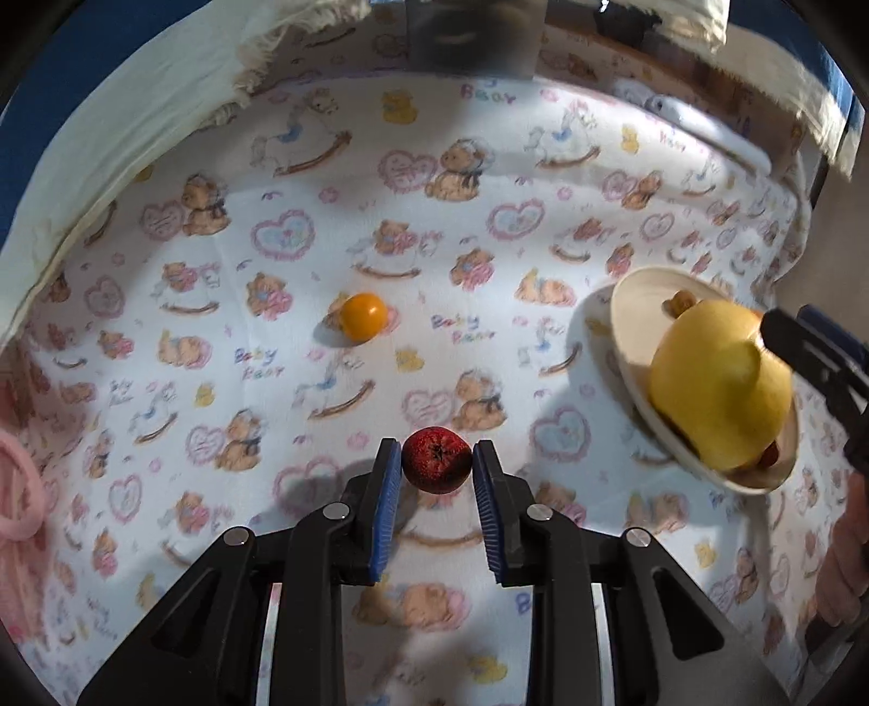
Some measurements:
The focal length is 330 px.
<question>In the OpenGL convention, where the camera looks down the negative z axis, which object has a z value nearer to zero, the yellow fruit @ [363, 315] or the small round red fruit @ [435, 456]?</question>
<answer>The small round red fruit</answer>
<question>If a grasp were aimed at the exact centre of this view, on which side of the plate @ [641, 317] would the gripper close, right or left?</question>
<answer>Left</answer>
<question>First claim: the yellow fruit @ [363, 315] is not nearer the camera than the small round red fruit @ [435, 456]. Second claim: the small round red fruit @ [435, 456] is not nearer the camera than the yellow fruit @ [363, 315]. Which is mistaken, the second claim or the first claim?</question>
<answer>The second claim</answer>
